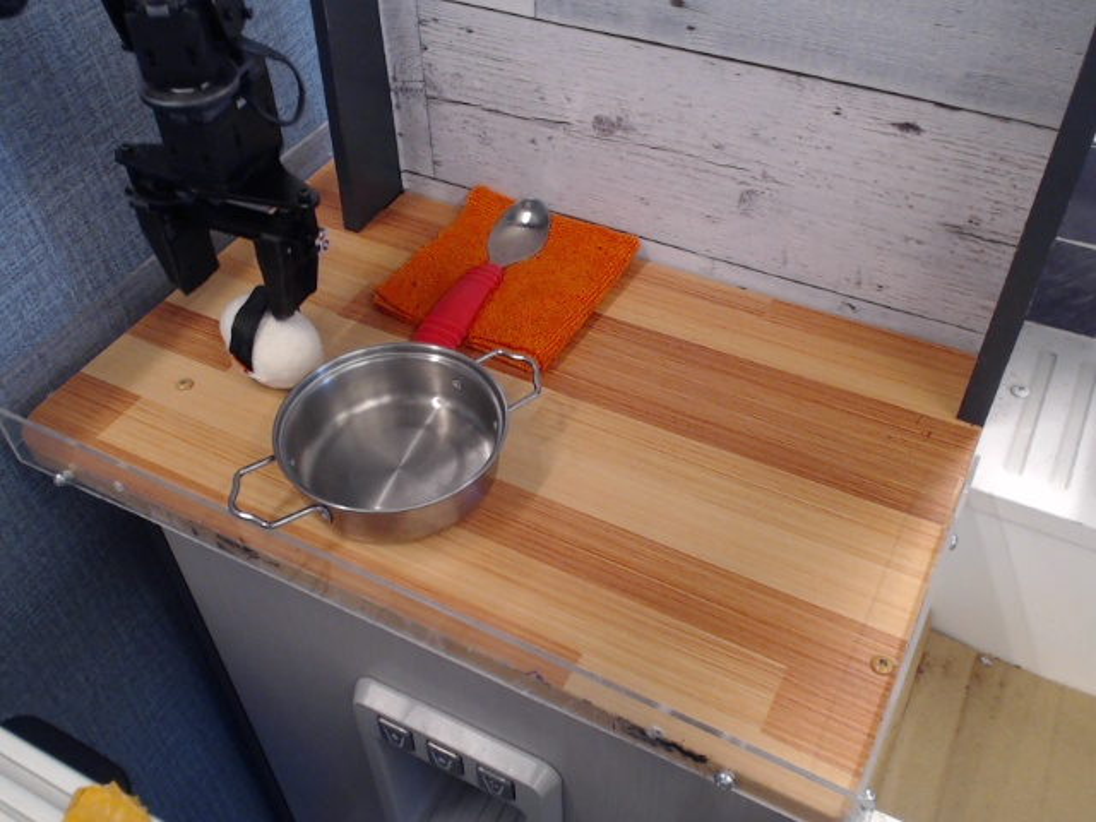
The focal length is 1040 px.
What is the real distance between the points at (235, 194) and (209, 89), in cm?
4.6
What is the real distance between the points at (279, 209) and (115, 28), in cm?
9.3
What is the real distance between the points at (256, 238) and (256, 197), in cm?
1.9
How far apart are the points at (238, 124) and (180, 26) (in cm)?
5.0
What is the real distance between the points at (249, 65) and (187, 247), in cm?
9.9
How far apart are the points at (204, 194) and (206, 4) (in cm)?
7.9
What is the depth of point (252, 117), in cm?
44.2
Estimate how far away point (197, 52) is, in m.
0.399
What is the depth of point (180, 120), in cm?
42.1
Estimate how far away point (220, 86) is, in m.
0.413
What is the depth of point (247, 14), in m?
0.427
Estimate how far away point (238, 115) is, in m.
0.433
